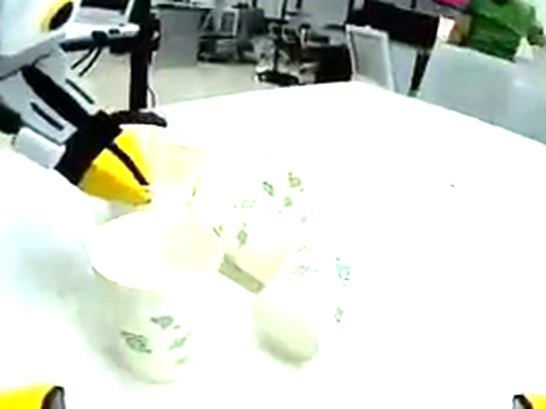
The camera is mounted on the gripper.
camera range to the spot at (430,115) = 40.9 inches
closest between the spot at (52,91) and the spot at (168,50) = the spot at (52,91)
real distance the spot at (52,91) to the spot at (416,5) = 210.2 inches
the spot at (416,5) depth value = 183.6 inches
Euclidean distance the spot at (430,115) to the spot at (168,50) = 166.8 inches
